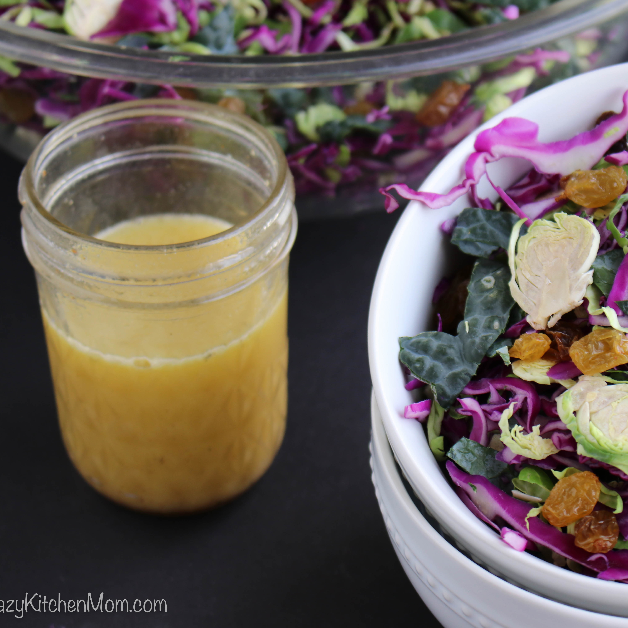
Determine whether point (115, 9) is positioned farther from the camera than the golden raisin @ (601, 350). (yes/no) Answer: yes
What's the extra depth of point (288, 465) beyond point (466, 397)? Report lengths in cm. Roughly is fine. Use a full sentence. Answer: Point (288, 465) sits deeper in the scene than point (466, 397), by 9 cm.
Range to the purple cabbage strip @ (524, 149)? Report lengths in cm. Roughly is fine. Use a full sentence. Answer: The camera sees the purple cabbage strip @ (524, 149) at a depth of 37 cm.
